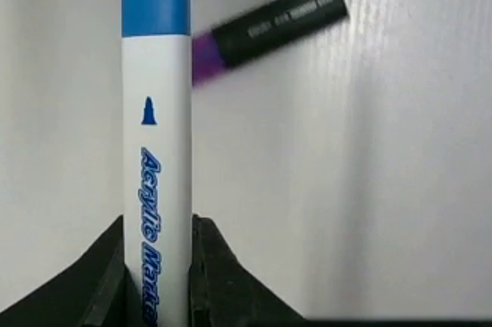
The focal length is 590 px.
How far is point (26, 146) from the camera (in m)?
0.40
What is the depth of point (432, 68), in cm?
30.8
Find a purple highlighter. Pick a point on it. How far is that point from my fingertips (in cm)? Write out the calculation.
Where the fingertips would meet: at (161, 230), depth ≈ 14.9 cm
Purple highlighter: at (314, 6), depth ≈ 31.5 cm
Forward = object depth − fingertip depth = 31.5 − 14.9 = 16.6 cm
Right of the fingertips ≈ 7.4 cm
Down from the fingertips ≈ -9.9 cm
Straight-line distance = √(forward² + right² + down²) = √(16.6² + 7.4² + (-9.9)²) = 20.7 cm
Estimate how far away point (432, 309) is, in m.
0.32
